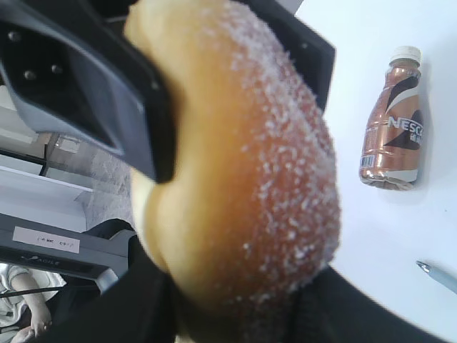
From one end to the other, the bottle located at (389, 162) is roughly seventeen centimetres.
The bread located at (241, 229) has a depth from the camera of seven centimetres.
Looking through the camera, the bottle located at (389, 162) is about thirty-seven centimetres away.
